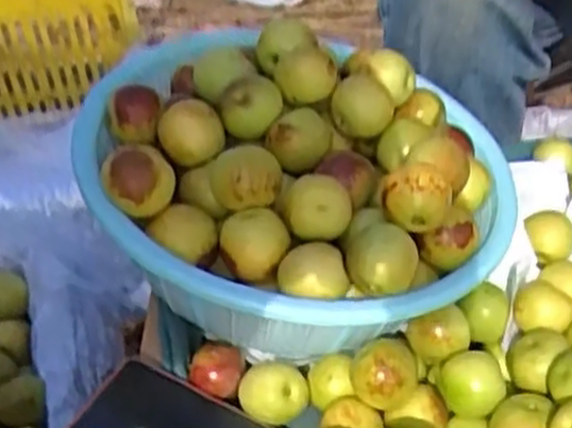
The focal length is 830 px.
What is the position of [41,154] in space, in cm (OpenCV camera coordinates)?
(-21.6, -5.2, 76.7)

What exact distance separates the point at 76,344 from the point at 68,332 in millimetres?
14

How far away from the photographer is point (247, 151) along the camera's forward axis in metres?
0.477

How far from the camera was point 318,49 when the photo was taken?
525 mm

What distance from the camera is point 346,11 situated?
148.7 centimetres

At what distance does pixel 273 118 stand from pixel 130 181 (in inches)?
3.89

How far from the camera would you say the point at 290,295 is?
1.420 feet

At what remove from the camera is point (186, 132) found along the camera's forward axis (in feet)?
1.593

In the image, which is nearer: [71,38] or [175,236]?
[175,236]

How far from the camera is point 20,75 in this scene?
1072 mm

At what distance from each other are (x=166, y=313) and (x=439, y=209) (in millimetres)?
181

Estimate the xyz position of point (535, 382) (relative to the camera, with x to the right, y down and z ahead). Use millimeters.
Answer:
(141, 96, 460)

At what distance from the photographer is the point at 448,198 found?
1.532ft

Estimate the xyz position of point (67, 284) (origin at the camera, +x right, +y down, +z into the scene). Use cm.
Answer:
(-17.9, 5.8, 69.8)

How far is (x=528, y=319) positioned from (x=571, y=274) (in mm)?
50

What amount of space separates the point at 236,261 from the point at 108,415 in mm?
114

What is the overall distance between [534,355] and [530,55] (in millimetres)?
324

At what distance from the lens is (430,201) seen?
1.474 feet

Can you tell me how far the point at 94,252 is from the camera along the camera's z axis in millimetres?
734

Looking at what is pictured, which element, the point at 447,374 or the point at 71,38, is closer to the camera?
the point at 447,374

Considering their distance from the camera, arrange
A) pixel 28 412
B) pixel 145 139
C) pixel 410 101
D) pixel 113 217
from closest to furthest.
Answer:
pixel 113 217, pixel 145 139, pixel 410 101, pixel 28 412

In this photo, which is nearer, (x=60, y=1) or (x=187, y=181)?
(x=187, y=181)

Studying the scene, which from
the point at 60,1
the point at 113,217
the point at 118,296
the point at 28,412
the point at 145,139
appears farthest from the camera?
the point at 60,1
